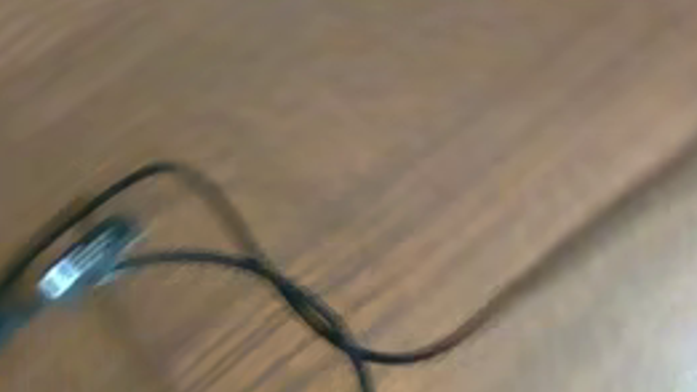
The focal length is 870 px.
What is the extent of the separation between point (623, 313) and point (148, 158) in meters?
0.186

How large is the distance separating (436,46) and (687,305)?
14.2 centimetres

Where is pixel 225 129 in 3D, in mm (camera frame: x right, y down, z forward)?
(-46, -24, 330)

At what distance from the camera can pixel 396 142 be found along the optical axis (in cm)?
34.0

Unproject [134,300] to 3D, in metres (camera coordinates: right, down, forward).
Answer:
(-0.074, 0.036, 0.296)

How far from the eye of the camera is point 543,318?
0.318 metres

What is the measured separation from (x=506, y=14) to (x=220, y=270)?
166 mm

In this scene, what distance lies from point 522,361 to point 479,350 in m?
0.016

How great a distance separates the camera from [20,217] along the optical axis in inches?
11.87

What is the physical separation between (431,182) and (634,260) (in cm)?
8.4

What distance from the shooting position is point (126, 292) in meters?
0.296

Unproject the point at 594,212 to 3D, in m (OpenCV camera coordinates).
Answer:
(0.095, 0.007, 0.341)

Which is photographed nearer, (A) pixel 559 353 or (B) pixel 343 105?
(A) pixel 559 353

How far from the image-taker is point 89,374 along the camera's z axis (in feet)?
0.925

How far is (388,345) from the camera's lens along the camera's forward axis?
30.4 centimetres

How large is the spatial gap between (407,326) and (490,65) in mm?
119

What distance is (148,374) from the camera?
0.285 m

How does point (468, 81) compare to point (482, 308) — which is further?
point (468, 81)

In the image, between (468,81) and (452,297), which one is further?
(468,81)

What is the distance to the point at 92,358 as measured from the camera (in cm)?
28.5

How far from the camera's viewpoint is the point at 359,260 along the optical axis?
316 mm
